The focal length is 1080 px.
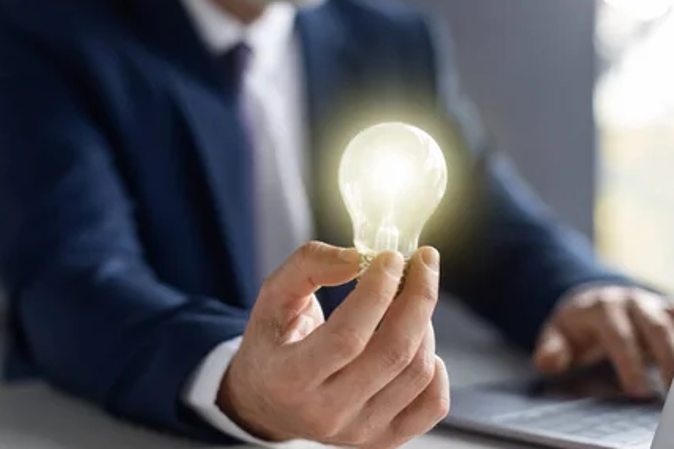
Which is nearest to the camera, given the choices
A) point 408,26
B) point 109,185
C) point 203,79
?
point 109,185

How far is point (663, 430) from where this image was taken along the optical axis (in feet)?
1.63

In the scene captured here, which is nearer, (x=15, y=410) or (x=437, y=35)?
(x=15, y=410)

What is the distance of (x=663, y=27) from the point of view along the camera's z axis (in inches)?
65.8

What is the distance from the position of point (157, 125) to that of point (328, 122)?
0.69 ft

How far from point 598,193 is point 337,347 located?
135 centimetres

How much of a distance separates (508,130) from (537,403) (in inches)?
42.4

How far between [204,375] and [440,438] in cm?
13

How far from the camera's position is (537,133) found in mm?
1687

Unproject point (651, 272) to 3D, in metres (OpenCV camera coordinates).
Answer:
(0.52, 0.08, 1.80)

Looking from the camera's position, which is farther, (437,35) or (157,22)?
(437,35)

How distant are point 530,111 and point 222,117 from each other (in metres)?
0.78

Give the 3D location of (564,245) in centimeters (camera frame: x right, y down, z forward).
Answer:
(22, 2, 106)

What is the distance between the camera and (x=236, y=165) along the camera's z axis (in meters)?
1.04

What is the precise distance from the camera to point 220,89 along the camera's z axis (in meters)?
1.04

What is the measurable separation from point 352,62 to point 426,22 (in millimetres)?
153

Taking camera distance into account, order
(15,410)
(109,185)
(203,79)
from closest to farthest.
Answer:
1. (15,410)
2. (109,185)
3. (203,79)

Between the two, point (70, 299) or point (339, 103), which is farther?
point (339, 103)

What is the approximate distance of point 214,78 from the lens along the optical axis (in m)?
1.04

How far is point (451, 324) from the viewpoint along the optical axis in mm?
1440

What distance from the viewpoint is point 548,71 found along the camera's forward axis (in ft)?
5.51

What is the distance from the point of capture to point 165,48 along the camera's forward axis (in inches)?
41.0

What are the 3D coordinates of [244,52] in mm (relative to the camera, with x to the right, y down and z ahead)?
(-93, -172, 1081)
